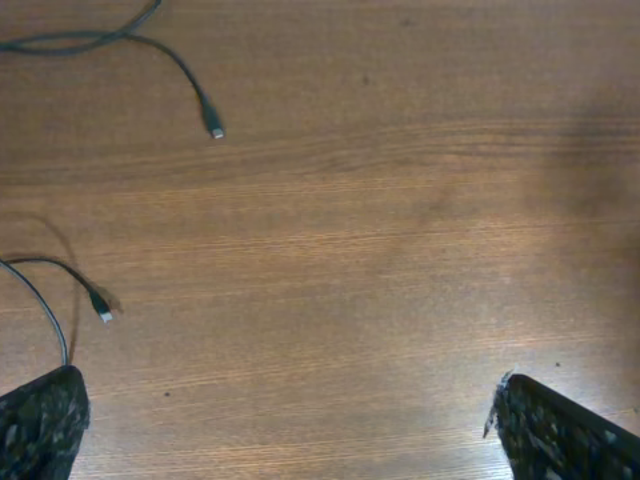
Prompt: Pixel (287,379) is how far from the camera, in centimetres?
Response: 35.4

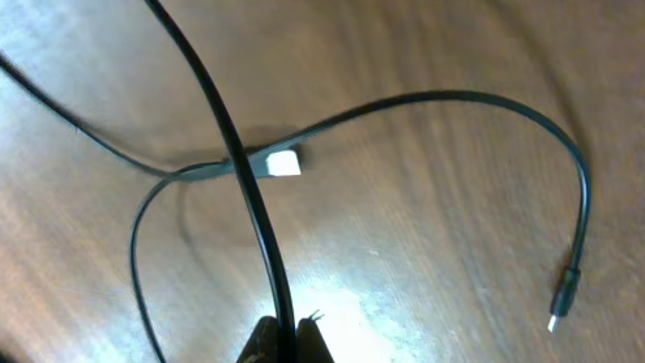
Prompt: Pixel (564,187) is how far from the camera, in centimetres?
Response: 17.3

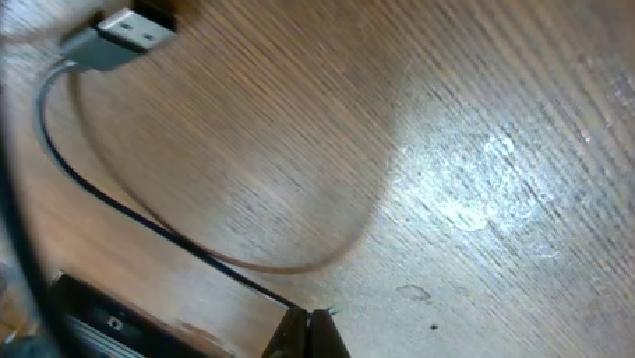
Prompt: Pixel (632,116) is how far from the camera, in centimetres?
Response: 8.6

